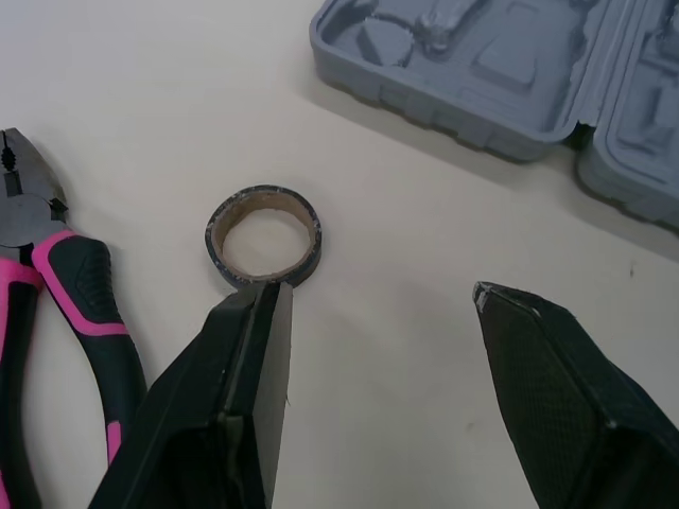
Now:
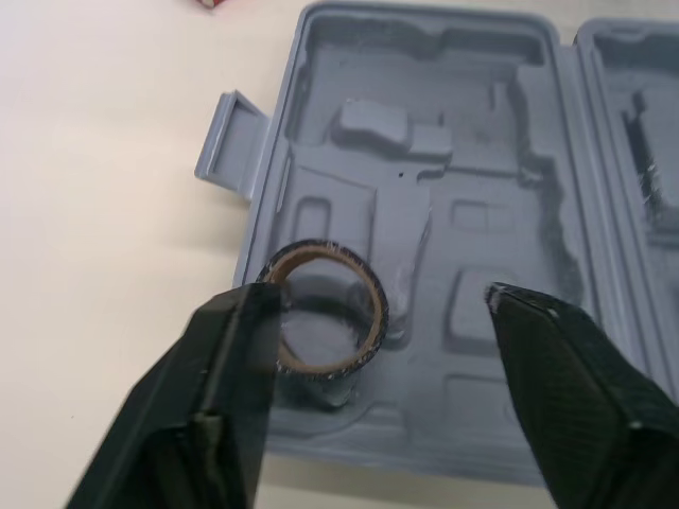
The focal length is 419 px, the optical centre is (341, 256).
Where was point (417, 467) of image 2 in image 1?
[428, 103]
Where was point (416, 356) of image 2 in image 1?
[446, 77]
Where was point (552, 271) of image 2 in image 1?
[564, 60]
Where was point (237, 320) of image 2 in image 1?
on the gripper
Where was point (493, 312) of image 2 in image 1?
on the gripper
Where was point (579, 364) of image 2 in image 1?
on the gripper
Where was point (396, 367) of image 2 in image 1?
[430, 79]
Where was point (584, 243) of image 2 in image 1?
[595, 34]
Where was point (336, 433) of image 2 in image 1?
[381, 78]
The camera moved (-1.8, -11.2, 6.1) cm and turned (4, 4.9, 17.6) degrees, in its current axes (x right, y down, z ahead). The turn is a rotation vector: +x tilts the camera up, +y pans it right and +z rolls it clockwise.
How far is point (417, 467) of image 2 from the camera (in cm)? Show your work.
Match in image 1: (428, 103)
Lens distortion: small
Corrected for the turn = (428, 103) rotated by (-4, -4.9, -17.6) degrees = (346, 123)
Parallax in y = 123 − 467 = -344 px
Pixels from centre = 123 − 256 = -133 px
Depth = (focal length × move down − pixels from centre × move ahead) ÷ parallax = (419 × (-11.2) − (-133) × 6.1) ÷ (-344) = (-4692.8 − (-811.3)) ÷ (-344) = -3881.5 ÷ (-344) = 11.3 cm
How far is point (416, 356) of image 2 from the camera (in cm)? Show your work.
Match in image 1: (446, 77)
Lens distortion: small
Corrected for the turn = (446, 77) rotated by (-4, -4.9, -17.6) degrees = (355, 95)
Parallax in y = 95 − 356 = -261 px
Pixels from centre = 95 − 256 = -161 px
Depth = (focal length × move down − pixels from centre × move ahead) ÷ parallax = (419 × (-11.2) − (-161) × 6.1) ÷ (-261) = (-4692.8 − (-982.1)) ÷ (-261) = -3710.7 ÷ (-261) = 14.2 cm
